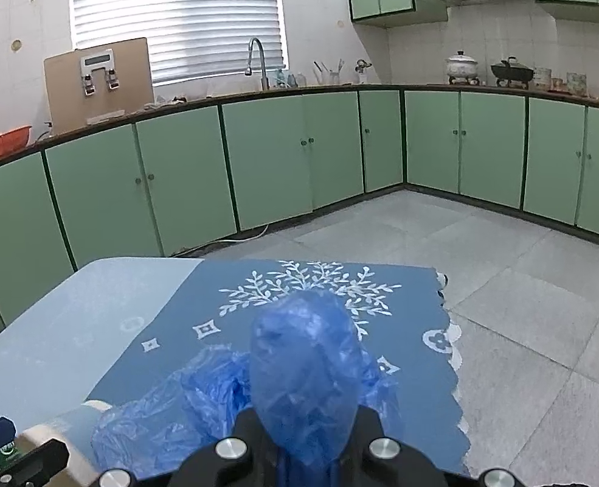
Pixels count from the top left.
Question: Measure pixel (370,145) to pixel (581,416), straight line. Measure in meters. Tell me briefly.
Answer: Best guess: 1.98 m.

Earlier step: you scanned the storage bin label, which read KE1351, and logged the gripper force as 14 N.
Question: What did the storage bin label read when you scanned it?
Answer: The storage bin label read KE1351.

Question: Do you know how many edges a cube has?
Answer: A cube has twelve edges.

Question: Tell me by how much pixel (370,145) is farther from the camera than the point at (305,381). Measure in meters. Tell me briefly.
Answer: Something like 2.25 m.

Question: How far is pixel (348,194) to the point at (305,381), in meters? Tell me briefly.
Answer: Close to 2.28 m.

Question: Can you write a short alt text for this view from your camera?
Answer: A crumpled blue plastic bag is held over a blue patterned tablecloth in a kitchen with green cabinets.

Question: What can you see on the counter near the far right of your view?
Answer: A white pot, a dark pot and some glass jars

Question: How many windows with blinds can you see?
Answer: Just one

